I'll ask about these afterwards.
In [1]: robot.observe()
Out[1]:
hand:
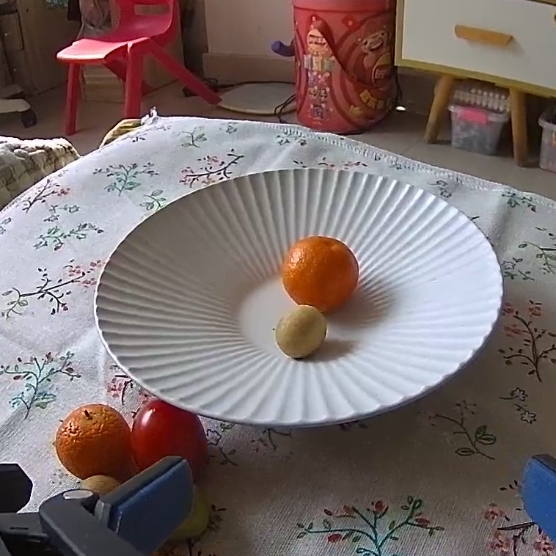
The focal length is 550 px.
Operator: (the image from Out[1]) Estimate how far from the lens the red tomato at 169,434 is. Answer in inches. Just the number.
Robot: 8.4
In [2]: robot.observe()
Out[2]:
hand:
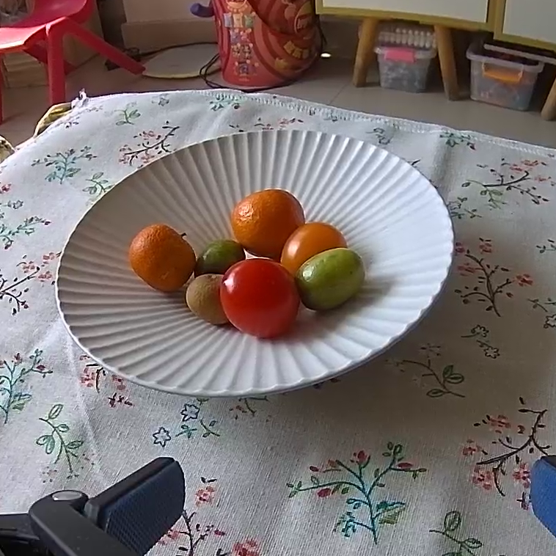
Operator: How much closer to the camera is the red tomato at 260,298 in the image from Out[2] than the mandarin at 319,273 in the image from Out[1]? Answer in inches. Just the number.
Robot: 1.5
